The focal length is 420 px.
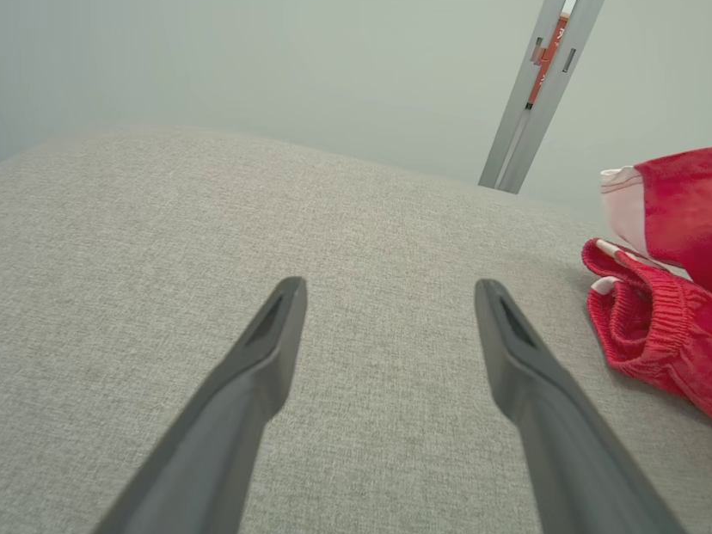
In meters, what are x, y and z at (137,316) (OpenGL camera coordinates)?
(-0.118, -0.026, -0.230)

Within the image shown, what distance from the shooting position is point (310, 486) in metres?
0.18

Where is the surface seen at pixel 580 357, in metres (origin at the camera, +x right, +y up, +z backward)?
(0.141, -0.057, -0.254)

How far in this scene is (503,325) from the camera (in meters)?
0.09

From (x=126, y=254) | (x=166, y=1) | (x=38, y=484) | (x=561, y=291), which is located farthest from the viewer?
(x=166, y=1)

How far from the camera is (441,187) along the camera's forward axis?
1.424 feet

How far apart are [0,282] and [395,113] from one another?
62.1 centimetres

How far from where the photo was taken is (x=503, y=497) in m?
0.18

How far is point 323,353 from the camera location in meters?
0.23

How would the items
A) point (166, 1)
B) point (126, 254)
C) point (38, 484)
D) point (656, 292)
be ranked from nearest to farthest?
point (38, 484)
point (656, 292)
point (126, 254)
point (166, 1)

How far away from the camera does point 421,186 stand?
426mm

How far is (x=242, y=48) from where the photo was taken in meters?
0.69

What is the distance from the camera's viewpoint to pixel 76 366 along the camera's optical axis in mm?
203

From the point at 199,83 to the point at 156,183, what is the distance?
1.575ft

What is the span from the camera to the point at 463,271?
0.30 metres

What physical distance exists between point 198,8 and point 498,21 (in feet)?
1.54

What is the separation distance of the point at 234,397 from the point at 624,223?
11.11 inches

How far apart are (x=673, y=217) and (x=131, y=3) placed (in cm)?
80.0

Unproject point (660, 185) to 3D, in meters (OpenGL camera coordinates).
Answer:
(0.188, 0.051, -0.246)

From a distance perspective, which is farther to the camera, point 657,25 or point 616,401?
point 657,25

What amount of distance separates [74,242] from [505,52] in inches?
25.53

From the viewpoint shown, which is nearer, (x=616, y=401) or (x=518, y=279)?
(x=616, y=401)

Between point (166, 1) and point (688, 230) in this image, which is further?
point (166, 1)
